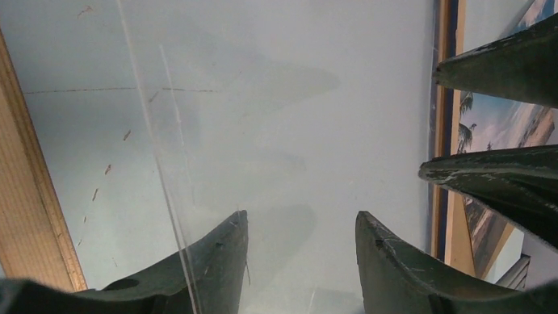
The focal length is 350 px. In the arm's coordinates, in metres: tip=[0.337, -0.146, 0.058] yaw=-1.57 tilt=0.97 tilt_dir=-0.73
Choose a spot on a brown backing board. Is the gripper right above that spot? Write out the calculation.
Brown backing board: at (2, 157)
Where the gripper would land: (235, 198)
Gap right in the image: about -0.092 m
Gap up in the image: about 0.032 m
Image right, in the arm's axes = (cos(yaw), sin(yaw)) = (cos(-1.57), sin(-1.57)) = (0.001, -1.000)
Image up, in the arm's axes = (-sin(yaw), cos(yaw)) = (1.000, 0.001)
Move = gap right * image right + gap up * image up = -0.092 * (0.001, -1.000) + 0.032 * (1.000, 0.001) = (0.032, 0.092) m
Target = tip + move = (0.337, -0.146) + (0.032, 0.092) = (0.369, -0.054) m
Length of the move = sqrt(0.032^2 + 0.092^2) = 0.097 m
Lined up (within 0.02 m)? 0.097 >= 0.02, so no
